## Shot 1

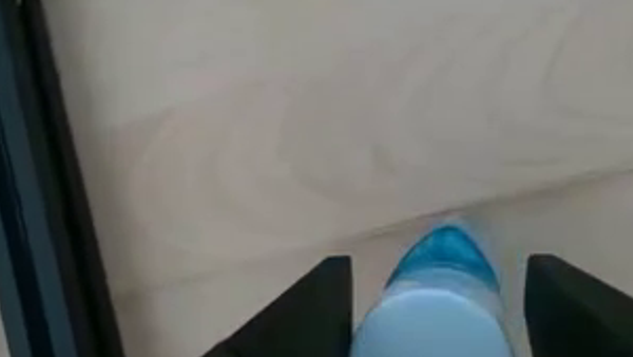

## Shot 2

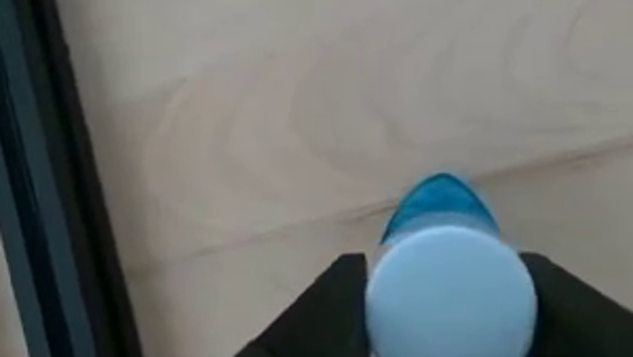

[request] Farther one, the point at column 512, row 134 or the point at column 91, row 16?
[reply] the point at column 91, row 16
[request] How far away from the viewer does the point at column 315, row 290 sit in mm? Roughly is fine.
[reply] 91 millimetres
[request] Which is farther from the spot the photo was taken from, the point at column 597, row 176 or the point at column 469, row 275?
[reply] the point at column 597, row 176
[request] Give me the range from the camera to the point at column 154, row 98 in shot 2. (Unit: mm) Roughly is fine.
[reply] 198 millimetres
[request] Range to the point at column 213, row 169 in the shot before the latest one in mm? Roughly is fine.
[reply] 195 millimetres
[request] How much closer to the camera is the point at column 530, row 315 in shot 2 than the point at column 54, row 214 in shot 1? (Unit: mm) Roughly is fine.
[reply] 105 millimetres
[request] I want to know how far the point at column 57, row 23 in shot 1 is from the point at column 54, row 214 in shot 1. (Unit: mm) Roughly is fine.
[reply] 58 millimetres
